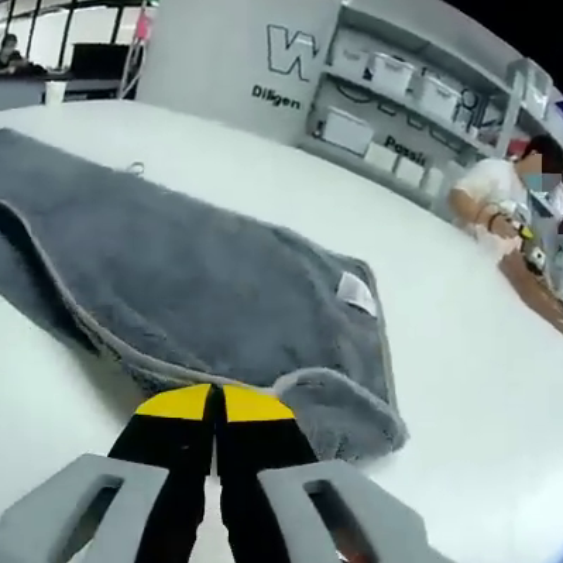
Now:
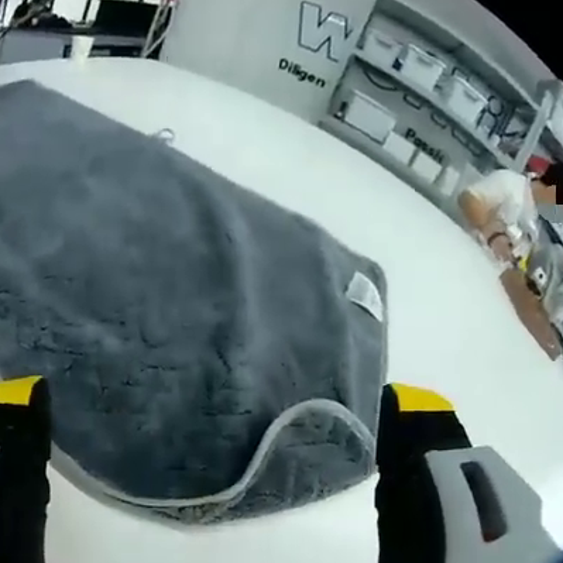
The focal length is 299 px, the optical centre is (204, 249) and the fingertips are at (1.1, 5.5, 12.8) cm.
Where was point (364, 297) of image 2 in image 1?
[356, 295]
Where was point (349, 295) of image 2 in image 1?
[340, 296]
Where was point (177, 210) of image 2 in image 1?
[155, 233]
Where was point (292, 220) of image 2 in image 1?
[271, 232]
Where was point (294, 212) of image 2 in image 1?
[271, 224]
